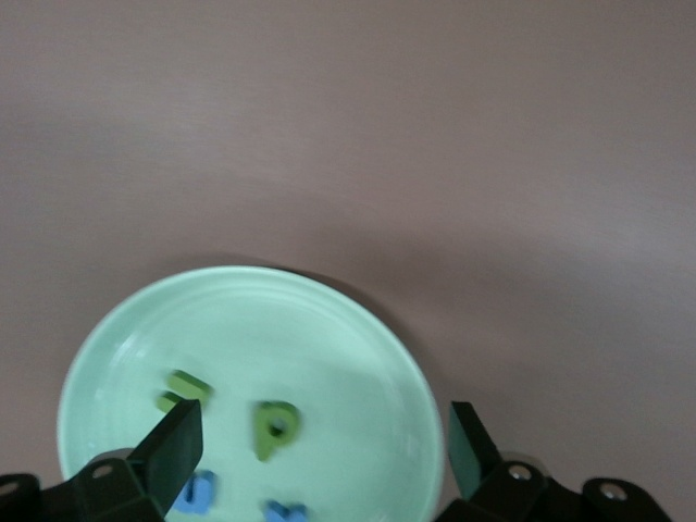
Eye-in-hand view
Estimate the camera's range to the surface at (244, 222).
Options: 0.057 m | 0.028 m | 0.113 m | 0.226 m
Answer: 0.226 m
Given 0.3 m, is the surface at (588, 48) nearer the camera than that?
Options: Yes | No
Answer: Yes
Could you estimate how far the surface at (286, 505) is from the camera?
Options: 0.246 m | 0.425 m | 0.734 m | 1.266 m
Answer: 0.246 m
